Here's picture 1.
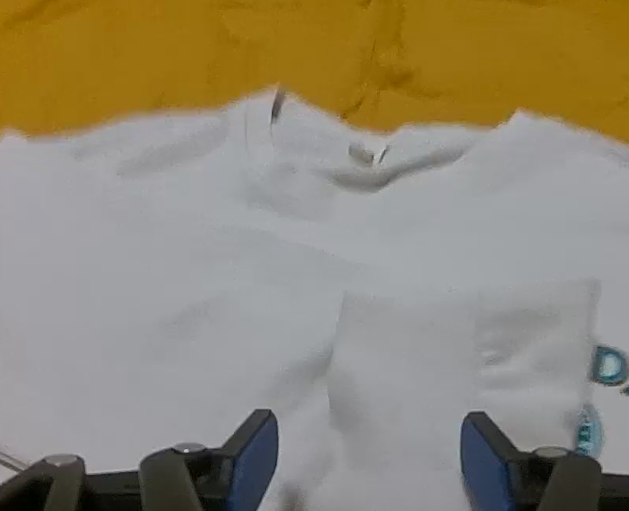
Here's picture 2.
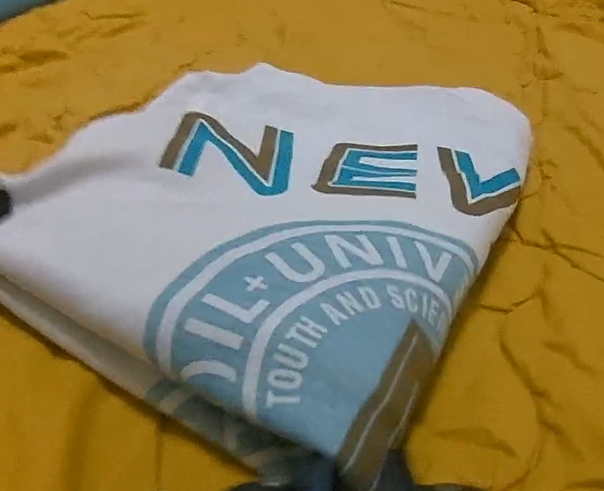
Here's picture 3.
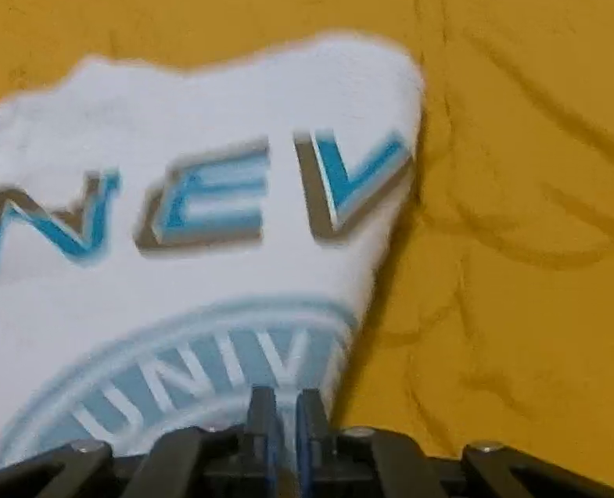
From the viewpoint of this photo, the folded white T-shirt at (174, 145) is 30 cm away.
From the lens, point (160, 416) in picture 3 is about 17 cm away.
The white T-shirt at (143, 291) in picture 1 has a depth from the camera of 25 cm.
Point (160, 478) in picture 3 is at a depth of 8 cm.
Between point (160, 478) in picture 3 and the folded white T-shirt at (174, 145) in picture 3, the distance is 24 cm.
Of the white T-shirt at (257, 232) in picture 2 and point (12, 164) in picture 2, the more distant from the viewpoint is point (12, 164) in picture 2.
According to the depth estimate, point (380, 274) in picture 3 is 25 cm from the camera.
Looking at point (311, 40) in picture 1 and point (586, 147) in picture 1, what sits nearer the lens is point (586, 147) in picture 1.
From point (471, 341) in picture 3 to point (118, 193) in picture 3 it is 17 cm.
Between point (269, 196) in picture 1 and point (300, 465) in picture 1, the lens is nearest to point (300, 465) in picture 1.
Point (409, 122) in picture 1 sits 37 cm from the camera.
